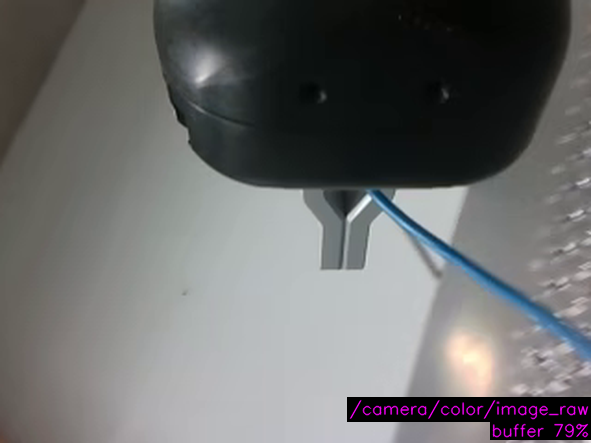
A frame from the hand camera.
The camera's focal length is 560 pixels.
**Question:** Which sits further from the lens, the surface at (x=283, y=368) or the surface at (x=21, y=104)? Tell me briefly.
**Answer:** The surface at (x=21, y=104) is further away.

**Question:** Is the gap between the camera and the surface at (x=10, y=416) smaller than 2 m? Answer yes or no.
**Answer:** Yes.

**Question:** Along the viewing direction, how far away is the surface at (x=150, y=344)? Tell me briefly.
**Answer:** Approximately 1.37 m.

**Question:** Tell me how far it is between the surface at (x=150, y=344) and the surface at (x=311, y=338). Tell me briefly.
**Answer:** It's about 0.46 m.

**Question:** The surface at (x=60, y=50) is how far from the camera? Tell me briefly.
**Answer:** Around 2.28 m.

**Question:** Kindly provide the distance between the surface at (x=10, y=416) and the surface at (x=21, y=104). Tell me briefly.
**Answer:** About 1.21 m, straight-line.

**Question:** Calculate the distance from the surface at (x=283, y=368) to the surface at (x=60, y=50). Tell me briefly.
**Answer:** Estimated: 1.76 m.

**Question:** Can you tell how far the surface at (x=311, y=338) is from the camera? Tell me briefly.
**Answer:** It's about 1.14 m away.

